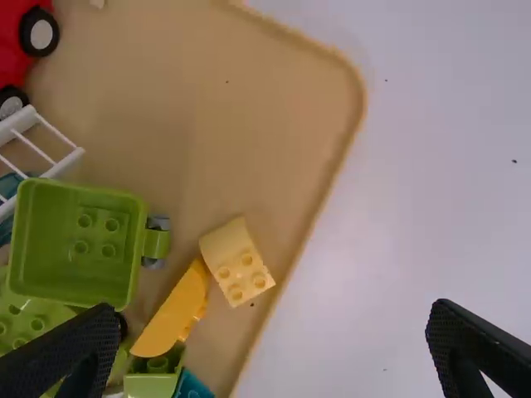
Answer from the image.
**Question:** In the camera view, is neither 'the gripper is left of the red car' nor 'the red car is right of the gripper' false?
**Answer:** no

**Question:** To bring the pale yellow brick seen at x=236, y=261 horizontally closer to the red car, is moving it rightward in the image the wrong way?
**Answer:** yes

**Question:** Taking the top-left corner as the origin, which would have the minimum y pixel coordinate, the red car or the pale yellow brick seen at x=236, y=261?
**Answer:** the red car

